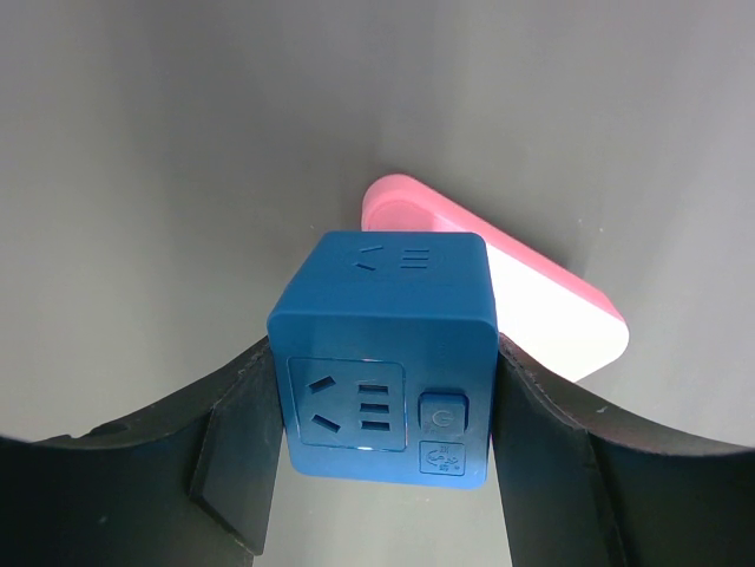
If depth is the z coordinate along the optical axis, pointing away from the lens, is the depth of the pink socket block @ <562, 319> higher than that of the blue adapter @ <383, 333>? yes
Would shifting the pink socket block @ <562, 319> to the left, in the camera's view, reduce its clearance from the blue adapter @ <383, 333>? yes
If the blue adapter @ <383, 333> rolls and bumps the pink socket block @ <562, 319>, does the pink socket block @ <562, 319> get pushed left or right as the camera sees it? right
